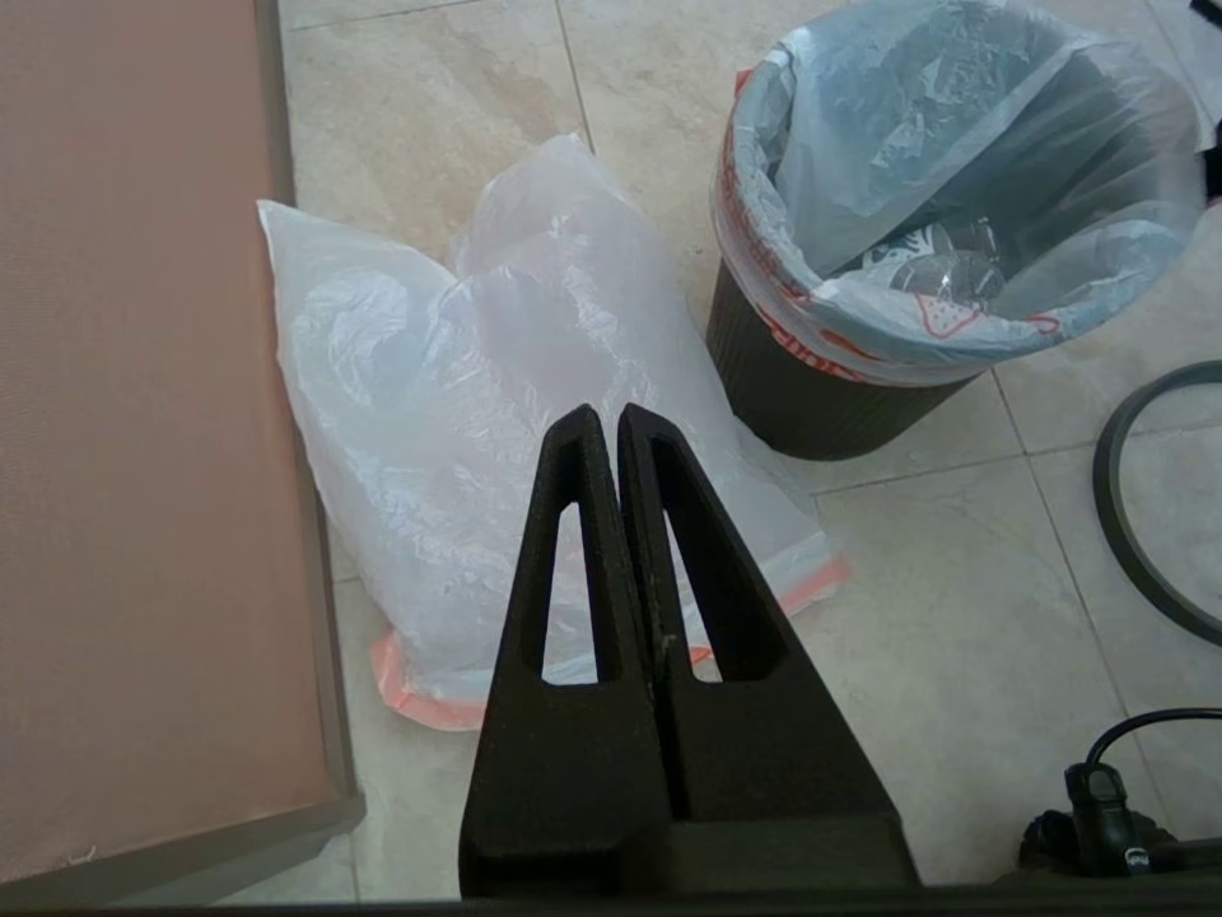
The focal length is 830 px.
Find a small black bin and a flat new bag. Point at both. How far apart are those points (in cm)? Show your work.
Small black bin: at (810, 408), depth ≈ 59.4 cm
Flat new bag: at (491, 383), depth ≈ 63.0 cm
Gap in the image plane ≈ 23.1 cm
Depth gap = 63.0 - 59.4 = 3.6 cm
Straight-line distance = sqrt(gap in the image plane^2 + depth gap^2) = sqrt(23.1^2 + 3.6^2) = 23.4 cm
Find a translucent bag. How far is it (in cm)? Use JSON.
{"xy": [950, 167], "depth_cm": 53.7}
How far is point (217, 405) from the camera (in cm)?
50.5
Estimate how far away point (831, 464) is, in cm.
72.3
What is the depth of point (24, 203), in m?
0.37
